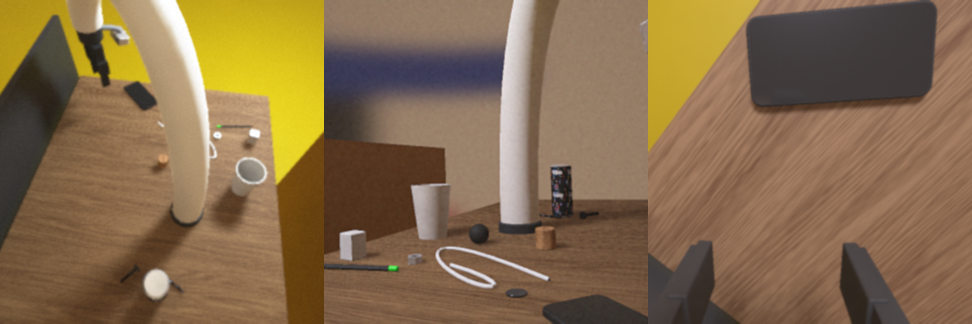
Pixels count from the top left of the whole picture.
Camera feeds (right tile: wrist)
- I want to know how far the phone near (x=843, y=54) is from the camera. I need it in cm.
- 19.6 centimetres
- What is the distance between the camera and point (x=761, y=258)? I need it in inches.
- 9.3 inches
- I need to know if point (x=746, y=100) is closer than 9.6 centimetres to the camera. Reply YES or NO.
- NO
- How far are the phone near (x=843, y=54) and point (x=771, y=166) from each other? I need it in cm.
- 10.7 centimetres
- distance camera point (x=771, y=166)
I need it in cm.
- 21.8 centimetres
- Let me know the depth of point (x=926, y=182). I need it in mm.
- 233 millimetres
